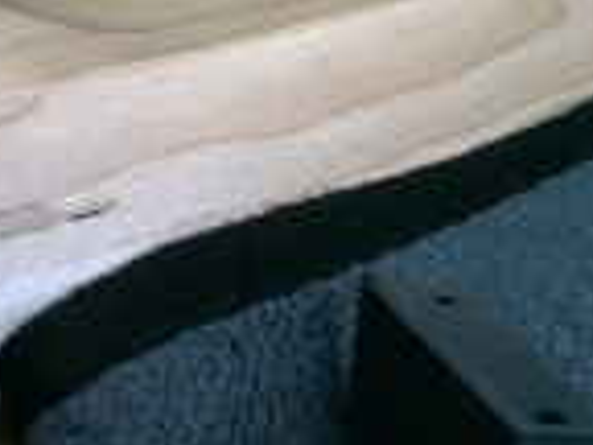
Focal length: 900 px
Determine the distance from the towel @ column 529, row 311 to point column 282, row 360.
A) 1.0 cm
B) 2.2 cm
C) 0.5 cm
D) 4.6 cm

D

how much deeper in the frame is the towel @ column 529, row 311 than point column 117, row 381
A) 1.7 cm
B) 6.6 cm
C) 4.2 cm
D) 2.7 cm

C

Need to know the nearer one: point column 30, row 405 or point column 570, row 2.
A) point column 570, row 2
B) point column 30, row 405

B

Say the depth of point column 553, row 30.
A) 21.2 cm
B) 10.9 cm
C) 41.1 cm

A

What's the z-distance of point column 261, row 109 from the camera?
A) 15.9 cm
B) 23.7 cm
C) 35.5 cm

A

depth from camera for point column 282, row 360
A) 6.4 cm
B) 17.0 cm
C) 10.4 cm

C

From this vantage point, how far off is point column 479, row 228?
A) 40.3 cm
B) 24.1 cm
C) 14.5 cm
D) 67.3 cm

C

